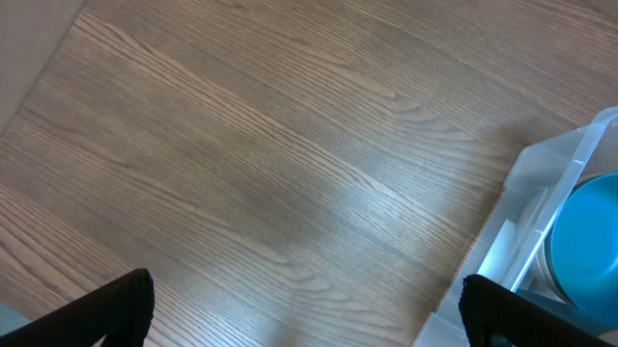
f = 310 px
Tell me how far the end effector's fingertips are from the container seen at x=574, y=155.

0.352 m.

